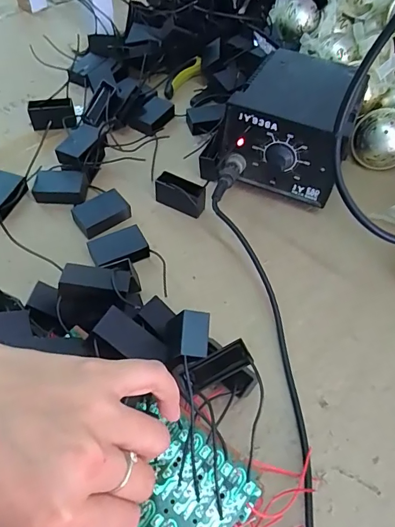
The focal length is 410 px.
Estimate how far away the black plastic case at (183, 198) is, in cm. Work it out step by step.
Edge pixels: (154, 184), (205, 204)
True size ≈ 5.3 cm
Apparent size = √((205 - 154)² + (204 - 184)²) = 55 px
Distance from the camera = focal length · true size / apparent size = 410 · 5.3 / 55 = 39.5 cm
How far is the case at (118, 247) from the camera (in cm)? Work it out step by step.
Edge pixels: (91, 258), (145, 239)
True size ≈ 5.2 cm
Apparent size = √((145 - 91)² + (258 - 239)²) = 57 px
Distance from the camera = focal length · true size / apparent size = 410 · 5.2 / 57 = 37.4 cm
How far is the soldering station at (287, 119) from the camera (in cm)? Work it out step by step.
Edge pixels: (298, 53), (272, 192)
True size ≈ 14.4 cm
Apparent size = √((298 - 272)² + (192 - 53)²) = 141 px
Distance from the camera = focal length · true size / apparent size = 410 · 14.4 / 141 = 41.9 cm
